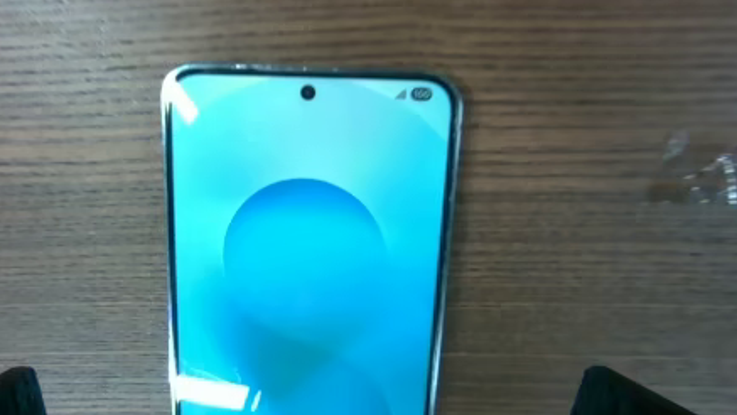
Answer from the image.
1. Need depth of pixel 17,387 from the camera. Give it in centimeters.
8.2 centimeters.
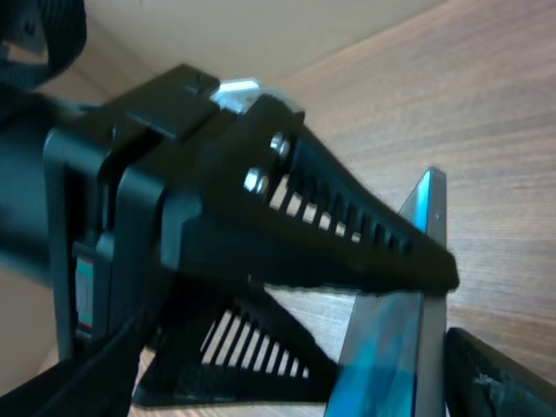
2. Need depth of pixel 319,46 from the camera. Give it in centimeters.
59.3 centimeters.
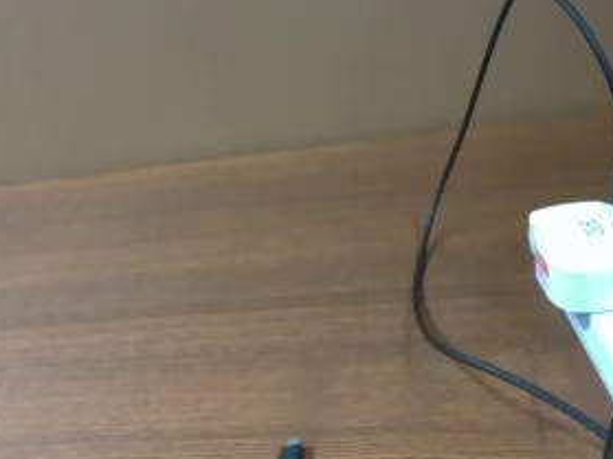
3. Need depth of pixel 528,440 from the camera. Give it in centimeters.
32.5 centimeters.
